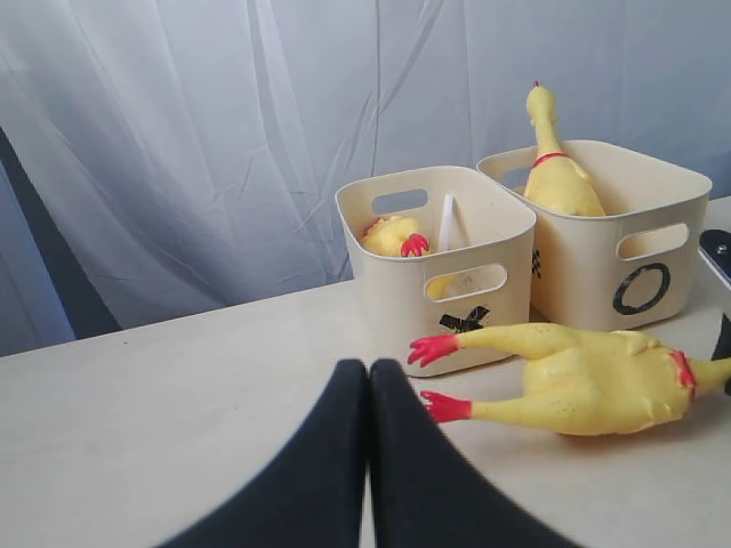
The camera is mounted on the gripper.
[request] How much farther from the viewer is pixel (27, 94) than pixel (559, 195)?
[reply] It's 18.1 cm farther away.
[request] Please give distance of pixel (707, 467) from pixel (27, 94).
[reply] Around 91.3 cm, point to point.
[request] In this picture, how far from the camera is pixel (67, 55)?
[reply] That's 76.8 cm.
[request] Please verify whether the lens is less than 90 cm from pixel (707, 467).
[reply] yes
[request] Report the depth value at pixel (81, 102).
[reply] It's about 80.5 cm away.
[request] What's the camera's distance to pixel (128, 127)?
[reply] Around 82.2 cm.
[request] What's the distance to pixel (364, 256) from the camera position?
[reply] I'd estimate 53.1 cm.
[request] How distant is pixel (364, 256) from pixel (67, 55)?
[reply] I get 53.8 cm.
